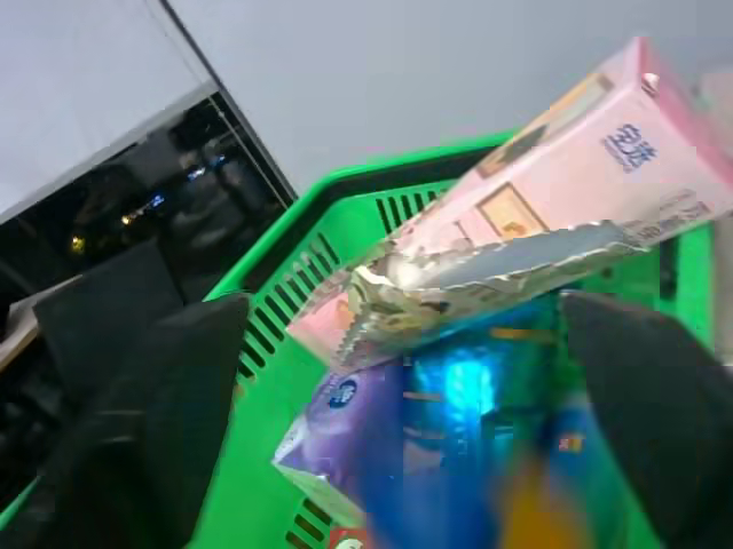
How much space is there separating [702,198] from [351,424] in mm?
186

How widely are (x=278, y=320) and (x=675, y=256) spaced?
240mm

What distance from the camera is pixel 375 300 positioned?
0.212 metres

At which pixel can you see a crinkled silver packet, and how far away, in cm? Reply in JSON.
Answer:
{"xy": [493, 257], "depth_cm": 17.7}

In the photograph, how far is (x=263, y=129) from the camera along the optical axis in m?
0.947

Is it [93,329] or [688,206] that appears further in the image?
[93,329]

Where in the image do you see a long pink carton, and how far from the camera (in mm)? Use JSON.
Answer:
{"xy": [538, 172], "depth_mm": 165}

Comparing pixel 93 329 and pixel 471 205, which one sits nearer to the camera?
pixel 471 205

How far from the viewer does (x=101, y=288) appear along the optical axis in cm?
89.9

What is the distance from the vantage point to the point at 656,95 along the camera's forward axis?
0.137 m

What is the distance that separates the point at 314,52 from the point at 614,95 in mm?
739

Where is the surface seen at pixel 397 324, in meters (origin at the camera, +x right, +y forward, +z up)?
(0.014, 0.213, -0.023)

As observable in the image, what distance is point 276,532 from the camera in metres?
0.277

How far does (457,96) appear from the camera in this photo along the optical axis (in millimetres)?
722

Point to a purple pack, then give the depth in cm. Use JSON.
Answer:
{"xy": [338, 405], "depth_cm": 25.3}

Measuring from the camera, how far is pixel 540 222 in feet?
0.575

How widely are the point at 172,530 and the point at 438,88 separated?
757 millimetres

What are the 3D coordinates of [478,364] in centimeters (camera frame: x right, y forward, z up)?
(5.5, 22.3, -4.4)

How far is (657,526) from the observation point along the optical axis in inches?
2.76

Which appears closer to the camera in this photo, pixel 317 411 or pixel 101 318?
pixel 317 411
